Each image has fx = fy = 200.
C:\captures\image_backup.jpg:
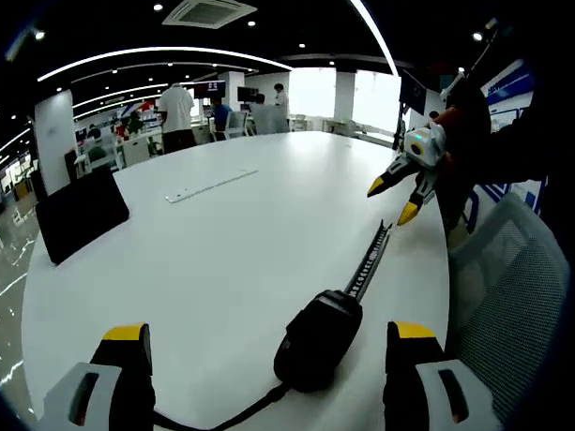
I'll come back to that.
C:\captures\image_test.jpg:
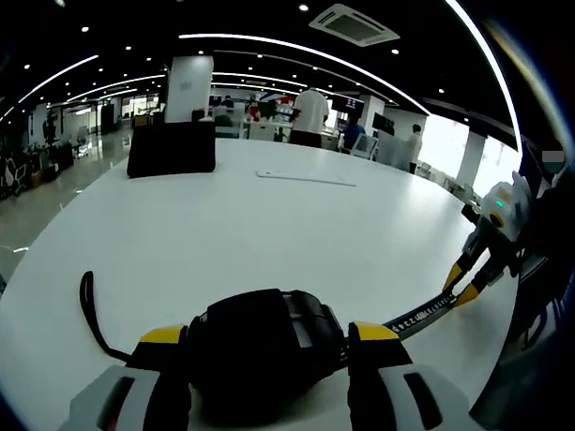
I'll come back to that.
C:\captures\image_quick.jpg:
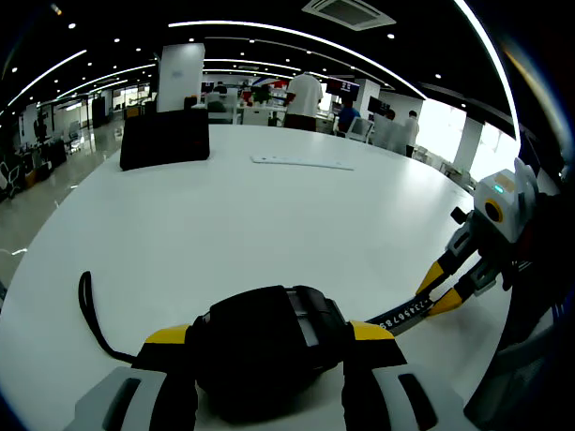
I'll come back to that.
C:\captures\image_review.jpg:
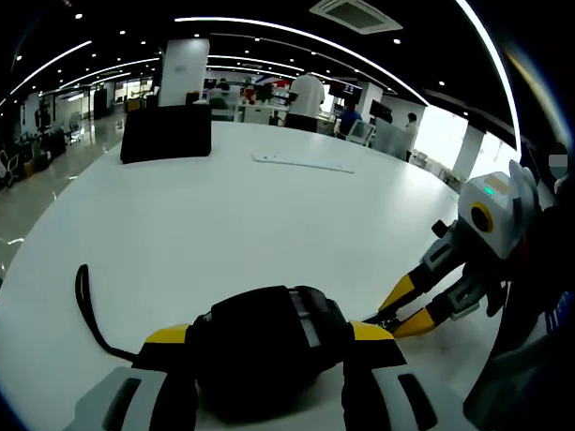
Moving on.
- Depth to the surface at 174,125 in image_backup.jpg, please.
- 225.4 cm
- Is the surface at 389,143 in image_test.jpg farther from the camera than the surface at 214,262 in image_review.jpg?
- yes
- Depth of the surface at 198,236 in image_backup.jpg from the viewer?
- 33.1 cm
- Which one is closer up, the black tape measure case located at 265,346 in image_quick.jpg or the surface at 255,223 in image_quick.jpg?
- the black tape measure case located at 265,346 in image_quick.jpg
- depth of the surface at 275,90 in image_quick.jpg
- 515.7 cm
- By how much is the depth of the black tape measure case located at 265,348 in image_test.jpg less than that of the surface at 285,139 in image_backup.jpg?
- 148.6 cm
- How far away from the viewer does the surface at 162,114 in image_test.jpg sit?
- 406.3 cm
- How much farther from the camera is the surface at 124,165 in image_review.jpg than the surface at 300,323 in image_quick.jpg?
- 25.8 cm
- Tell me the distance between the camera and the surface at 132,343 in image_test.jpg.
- 9.8 cm
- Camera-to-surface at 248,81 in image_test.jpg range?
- 568.3 cm
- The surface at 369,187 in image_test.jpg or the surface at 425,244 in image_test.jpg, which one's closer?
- the surface at 425,244 in image_test.jpg
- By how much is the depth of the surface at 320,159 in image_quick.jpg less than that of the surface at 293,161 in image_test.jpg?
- 9.7 cm
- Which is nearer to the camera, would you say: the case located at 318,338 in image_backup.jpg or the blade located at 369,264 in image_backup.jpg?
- the case
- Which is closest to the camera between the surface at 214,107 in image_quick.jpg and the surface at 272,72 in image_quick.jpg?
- the surface at 214,107 in image_quick.jpg
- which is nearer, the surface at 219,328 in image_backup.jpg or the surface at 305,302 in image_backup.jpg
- the surface at 219,328 in image_backup.jpg
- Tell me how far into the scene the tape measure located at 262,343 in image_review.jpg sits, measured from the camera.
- 6.3 cm
